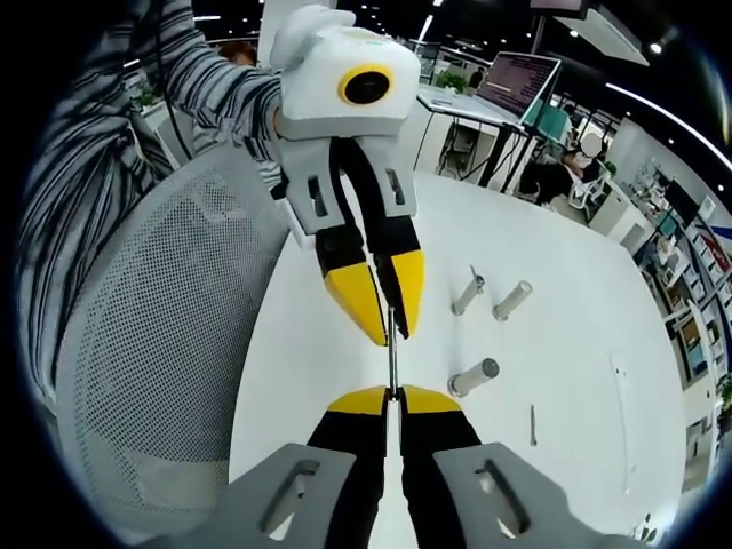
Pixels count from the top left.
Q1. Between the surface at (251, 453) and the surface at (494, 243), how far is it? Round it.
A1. 46 centimetres

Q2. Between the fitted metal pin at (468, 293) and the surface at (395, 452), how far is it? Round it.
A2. 19 centimetres

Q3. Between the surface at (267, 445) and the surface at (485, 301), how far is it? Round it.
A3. 31 centimetres

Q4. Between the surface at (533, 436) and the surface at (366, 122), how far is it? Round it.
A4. 34 centimetres

